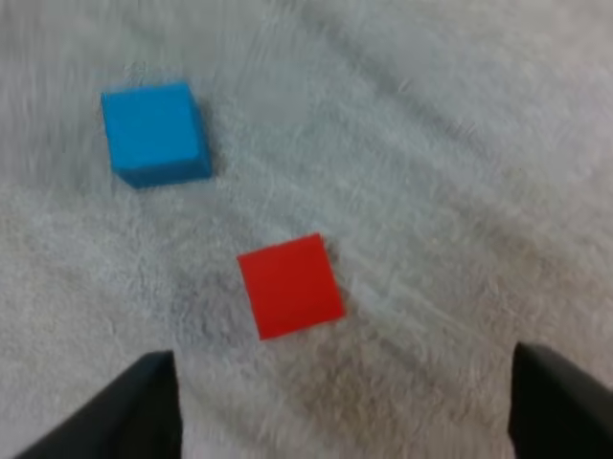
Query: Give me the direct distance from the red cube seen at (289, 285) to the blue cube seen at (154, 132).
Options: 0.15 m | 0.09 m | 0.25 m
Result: 0.09 m
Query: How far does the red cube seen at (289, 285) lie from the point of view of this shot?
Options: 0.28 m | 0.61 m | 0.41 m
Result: 0.28 m
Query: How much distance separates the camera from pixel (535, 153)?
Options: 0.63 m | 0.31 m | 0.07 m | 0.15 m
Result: 0.31 m
